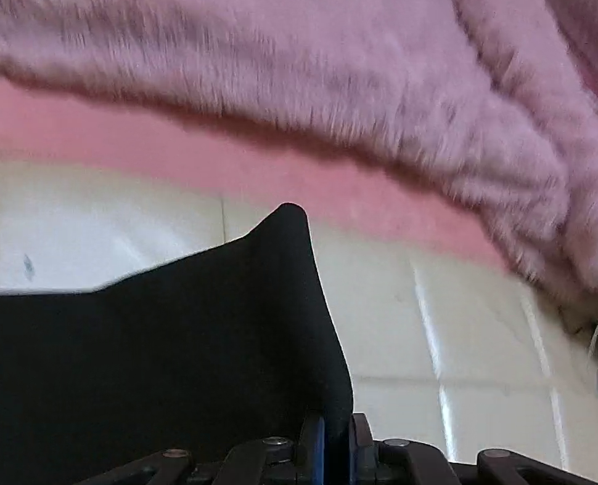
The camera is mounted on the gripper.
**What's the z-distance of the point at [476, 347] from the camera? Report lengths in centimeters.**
Approximately 43.9 centimeters

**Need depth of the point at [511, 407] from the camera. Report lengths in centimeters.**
Approximately 41.8 centimeters

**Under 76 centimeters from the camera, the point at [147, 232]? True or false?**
True

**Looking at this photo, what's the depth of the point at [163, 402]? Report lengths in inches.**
Approximately 9.4 inches

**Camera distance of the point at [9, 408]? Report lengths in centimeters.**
Approximately 20.1 centimeters

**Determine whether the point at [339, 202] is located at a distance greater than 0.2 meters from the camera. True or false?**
True

